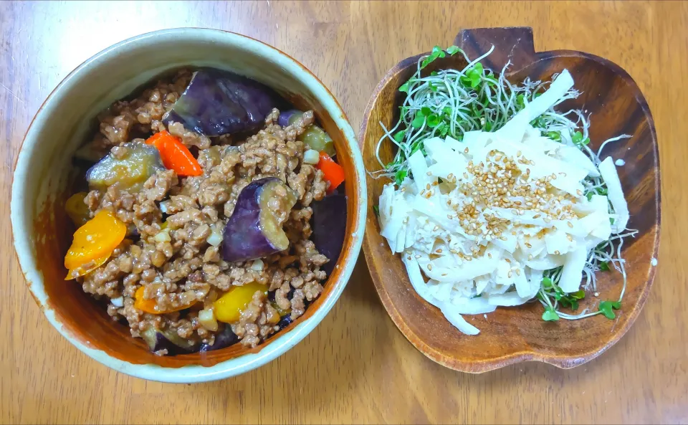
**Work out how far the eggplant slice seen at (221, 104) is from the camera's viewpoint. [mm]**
About 269 millimeters.

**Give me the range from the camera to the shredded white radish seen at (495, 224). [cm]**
About 33.6 centimeters.

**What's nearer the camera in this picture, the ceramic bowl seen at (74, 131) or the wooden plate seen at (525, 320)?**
The ceramic bowl.

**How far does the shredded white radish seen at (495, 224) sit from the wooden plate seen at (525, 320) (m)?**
About 0.064 meters.

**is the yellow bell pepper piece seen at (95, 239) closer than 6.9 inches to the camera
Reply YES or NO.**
NO.

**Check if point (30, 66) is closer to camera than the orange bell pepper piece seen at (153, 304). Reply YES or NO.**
NO.

